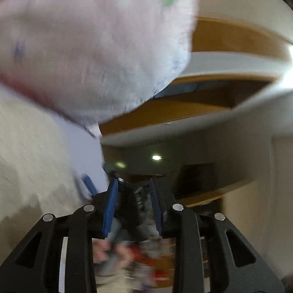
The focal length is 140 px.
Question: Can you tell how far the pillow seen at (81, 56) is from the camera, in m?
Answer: 0.128 meters

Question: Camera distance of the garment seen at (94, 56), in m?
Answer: 0.136 meters

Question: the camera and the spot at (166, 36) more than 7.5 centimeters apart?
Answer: Yes

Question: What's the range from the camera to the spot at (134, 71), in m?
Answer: 0.194 meters

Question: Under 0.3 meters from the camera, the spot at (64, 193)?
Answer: Yes

